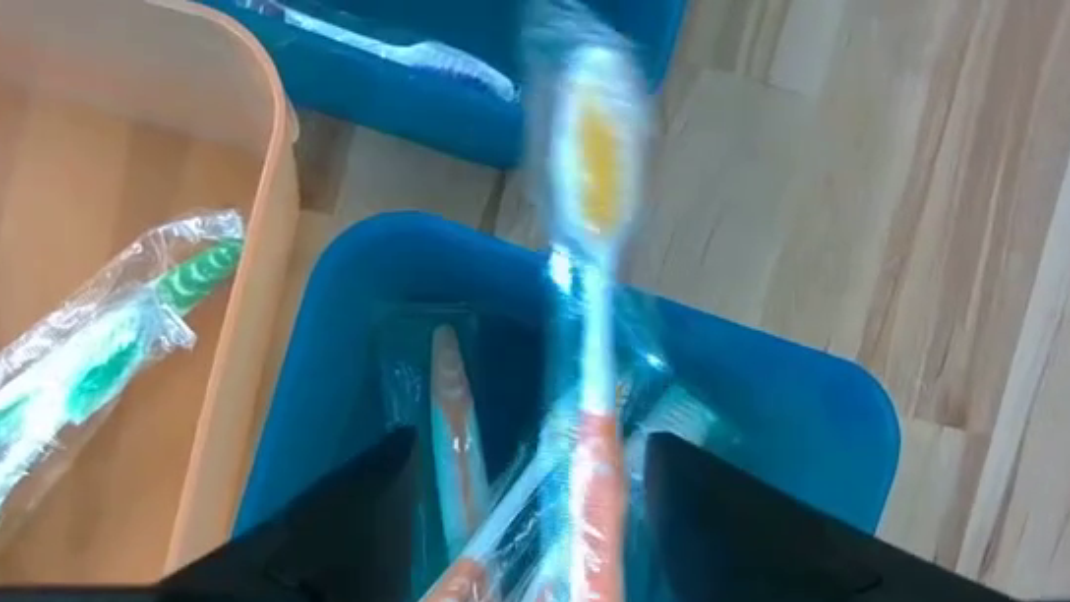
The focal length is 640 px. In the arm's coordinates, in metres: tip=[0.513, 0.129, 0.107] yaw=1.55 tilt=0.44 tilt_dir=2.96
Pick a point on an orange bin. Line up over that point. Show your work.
Orange bin: pixel (61, 119)
Spot straight below the gripper: (496, 450)
Gap right in the picture ~ -0.117 m
Gap up in the picture ~ 0.089 m
Picture right, in the arm's axes = (cos(yaw), sin(yaw)) = (cos(1.55), sin(1.55)) = (0.021, 1.000)
Picture up, in the arm's axes = (-sin(yaw), cos(yaw)) = (-1.000, 0.021)
Move = gap right * picture right + gap up * picture up = -0.117 * (0.021, 1.000) + 0.089 * (-1.000, 0.021) = (-0.091, -0.115) m
Target = tip + move = (0.513, 0.129) + (-0.091, -0.115) = (0.422, 0.014) m
Distance to move = sqrt((-0.091)**2 + (-0.115)**2) = 0.147 m
Lined up before the move (within 0.02 m)? 0.147 >= 0.02, so no
